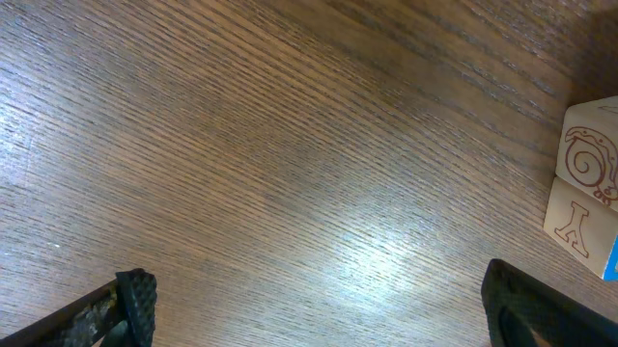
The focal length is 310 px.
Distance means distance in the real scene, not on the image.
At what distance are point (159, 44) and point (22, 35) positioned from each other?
0.139 feet

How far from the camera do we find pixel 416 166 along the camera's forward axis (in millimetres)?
125

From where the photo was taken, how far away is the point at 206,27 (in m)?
0.101

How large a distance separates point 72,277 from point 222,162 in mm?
93

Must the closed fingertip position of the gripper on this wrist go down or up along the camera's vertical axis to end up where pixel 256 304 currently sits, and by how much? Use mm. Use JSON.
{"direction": "down", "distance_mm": 30}

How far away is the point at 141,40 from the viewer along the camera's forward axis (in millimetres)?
101

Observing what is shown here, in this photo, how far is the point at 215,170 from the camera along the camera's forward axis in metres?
0.122

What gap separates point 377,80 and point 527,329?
0.084 m

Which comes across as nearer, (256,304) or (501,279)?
(501,279)

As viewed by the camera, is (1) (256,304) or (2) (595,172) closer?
(2) (595,172)

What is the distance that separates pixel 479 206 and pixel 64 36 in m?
0.167

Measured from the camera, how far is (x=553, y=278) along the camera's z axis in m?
0.156

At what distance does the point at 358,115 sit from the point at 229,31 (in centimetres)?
5.2

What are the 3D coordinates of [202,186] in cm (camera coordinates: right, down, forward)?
(-4.3, 0.5, 12.5)

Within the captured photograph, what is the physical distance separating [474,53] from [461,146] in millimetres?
35

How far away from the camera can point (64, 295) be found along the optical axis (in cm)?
14.6

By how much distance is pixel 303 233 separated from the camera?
13.7 centimetres

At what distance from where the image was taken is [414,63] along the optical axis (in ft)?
0.355

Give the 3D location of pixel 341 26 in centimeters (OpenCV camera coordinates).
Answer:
(1.1, -4.8, 10.2)

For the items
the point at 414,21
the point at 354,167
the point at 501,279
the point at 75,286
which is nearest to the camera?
the point at 501,279

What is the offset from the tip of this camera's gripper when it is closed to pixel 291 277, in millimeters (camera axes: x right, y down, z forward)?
(-8, 15, 52)

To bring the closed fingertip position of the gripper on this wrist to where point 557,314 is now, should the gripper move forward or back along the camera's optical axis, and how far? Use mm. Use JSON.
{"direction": "back", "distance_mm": 31}

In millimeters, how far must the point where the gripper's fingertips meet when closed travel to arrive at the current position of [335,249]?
48

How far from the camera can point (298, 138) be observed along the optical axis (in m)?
0.118

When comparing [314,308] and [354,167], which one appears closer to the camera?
[354,167]

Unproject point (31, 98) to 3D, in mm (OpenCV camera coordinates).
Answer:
(-96, -26, 107)

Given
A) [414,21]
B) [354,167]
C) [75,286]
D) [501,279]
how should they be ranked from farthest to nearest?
1. [75,286]
2. [354,167]
3. [414,21]
4. [501,279]
